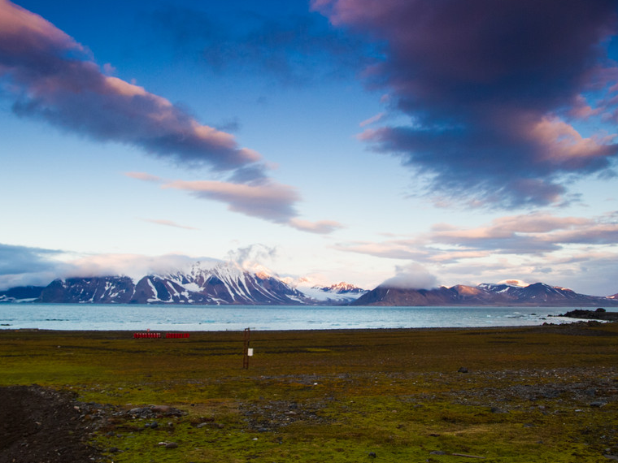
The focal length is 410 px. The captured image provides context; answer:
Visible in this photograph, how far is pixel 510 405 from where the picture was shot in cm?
1832

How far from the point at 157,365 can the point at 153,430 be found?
23759mm

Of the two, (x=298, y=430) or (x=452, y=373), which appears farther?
(x=452, y=373)

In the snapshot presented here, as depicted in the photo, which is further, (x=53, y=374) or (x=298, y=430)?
(x=53, y=374)

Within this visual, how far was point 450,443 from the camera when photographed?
13079 mm

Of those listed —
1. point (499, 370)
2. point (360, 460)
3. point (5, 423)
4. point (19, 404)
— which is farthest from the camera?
point (499, 370)

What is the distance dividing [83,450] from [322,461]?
780 centimetres

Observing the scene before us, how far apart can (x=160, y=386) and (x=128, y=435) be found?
11.4 metres

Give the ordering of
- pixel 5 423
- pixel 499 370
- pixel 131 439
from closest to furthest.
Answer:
pixel 131 439 < pixel 5 423 < pixel 499 370

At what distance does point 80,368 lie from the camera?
3450 centimetres

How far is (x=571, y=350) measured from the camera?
156 feet

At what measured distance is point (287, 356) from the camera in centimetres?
4612

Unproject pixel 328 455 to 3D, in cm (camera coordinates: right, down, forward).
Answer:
(56, 669, 1204)

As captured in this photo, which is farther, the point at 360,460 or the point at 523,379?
the point at 523,379

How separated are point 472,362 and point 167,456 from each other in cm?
3115

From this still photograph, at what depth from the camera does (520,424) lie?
1523cm

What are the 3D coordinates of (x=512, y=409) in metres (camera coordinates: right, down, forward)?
(8.45, 7.52, 17.56)

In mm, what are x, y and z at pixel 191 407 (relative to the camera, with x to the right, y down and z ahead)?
(-5508, 8268, 18526)

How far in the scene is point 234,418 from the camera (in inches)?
652

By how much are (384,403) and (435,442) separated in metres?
6.28

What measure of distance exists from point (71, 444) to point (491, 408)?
16.4 meters

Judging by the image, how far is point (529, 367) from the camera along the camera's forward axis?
106ft

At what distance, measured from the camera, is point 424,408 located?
18.0 metres
